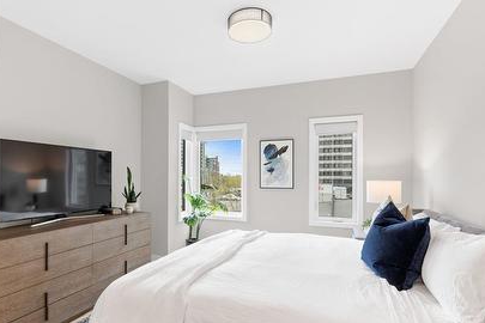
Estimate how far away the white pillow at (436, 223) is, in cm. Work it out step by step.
Endpoints: (416, 213), (459, 232)
Physical size: about 28.5 cm
Apparent size = sqrt((459 - 416)^2 + (232 - 213)^2) = 47 px
Focal length: about 280 px
Distance from the camera = focal length * physical size / apparent size = 280 * 28.5 / 47 = 169.8 cm
